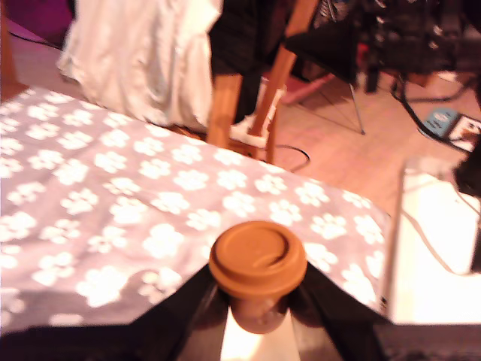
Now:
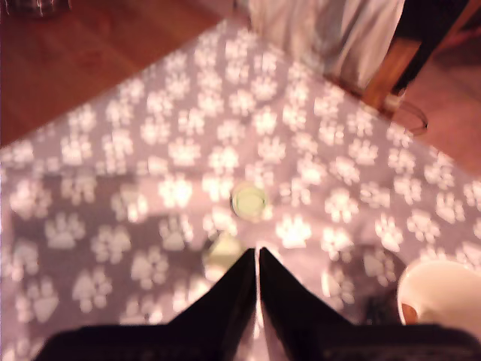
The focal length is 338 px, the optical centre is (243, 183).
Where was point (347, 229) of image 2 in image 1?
[172, 261]
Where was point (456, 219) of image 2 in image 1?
[293, 220]
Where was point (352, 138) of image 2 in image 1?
[179, 170]
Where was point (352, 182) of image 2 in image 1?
[180, 209]
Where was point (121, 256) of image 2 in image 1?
out of view
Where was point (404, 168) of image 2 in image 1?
[235, 183]
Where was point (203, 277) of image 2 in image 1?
out of view
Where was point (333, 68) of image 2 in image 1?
[172, 116]
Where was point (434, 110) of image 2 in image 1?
[312, 145]
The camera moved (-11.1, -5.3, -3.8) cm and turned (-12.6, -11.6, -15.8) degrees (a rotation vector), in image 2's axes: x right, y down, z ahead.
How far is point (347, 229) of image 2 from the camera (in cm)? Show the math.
Same point in image 1: (172, 261)
Lens distortion: small
With the camera's turn undone = (172, 261) rotated by (12.6, 11.6, 15.8) degrees = (234, 173)
Shift in x = 234 - 347 = -113 px
Pixels from centre = 234 - 243 = -9 px
Depth = (focal length · move right - pixels from centre · move ahead) / shift = (338 · (-11.1) - (-9) · (-3.8)) / (-113) = (-3751.8 - 34.2) / (-113) = -3786 / (-113) = 33.5 cm
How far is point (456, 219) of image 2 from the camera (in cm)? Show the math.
Same point in image 1: (293, 220)
Lens distortion: small
With the camera's turn undone = (293, 220) rotated by (12.6, 11.6, 15.8) degrees = (363, 169)
Shift in x = 363 - 456 = -93 px
Pixels from centre = 363 - 243 = 120 px
Depth = (focal length · move right - pixels from centre · move ahead) / shift = (338 · (-11.1) - 120 · (-3.8)) / (-93) = (-3751.8 - (-456)) / (-93) = -3295.8 / (-93) = 35.4 cm
